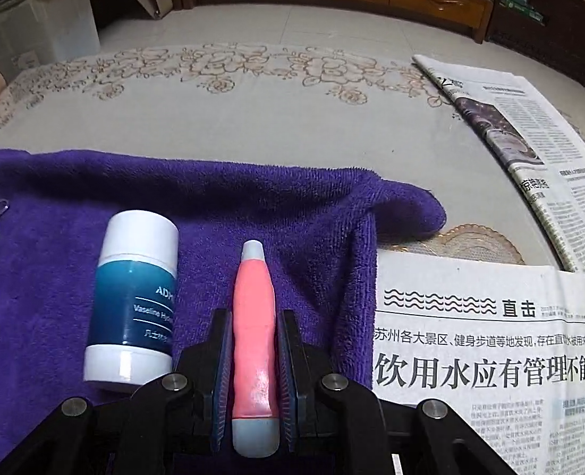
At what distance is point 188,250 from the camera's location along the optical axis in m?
0.16

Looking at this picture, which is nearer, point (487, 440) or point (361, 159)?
point (487, 440)

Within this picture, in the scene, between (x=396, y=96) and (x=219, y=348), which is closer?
(x=219, y=348)

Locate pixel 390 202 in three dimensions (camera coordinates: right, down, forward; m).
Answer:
(0.042, -0.015, 0.136)

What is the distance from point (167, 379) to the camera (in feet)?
0.24

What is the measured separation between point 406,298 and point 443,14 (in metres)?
1.93

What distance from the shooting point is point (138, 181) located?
6.02 inches

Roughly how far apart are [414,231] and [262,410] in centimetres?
11.8

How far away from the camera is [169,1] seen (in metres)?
1.43

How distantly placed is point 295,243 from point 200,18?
1.75m

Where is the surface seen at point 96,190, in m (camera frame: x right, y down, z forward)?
(-0.111, -0.027, 0.162)

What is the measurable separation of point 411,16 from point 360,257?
6.293 ft

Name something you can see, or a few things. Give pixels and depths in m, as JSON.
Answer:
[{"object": "pink pen", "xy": [254, 340], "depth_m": 0.113}, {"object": "blue-and-white bottle", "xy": [133, 304], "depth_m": 0.109}]

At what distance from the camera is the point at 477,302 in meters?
0.15

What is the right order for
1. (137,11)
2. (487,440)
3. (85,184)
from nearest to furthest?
(487,440) < (85,184) < (137,11)

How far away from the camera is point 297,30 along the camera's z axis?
4.212 ft

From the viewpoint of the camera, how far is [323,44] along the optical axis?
1.20m

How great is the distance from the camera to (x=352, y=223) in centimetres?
13.4
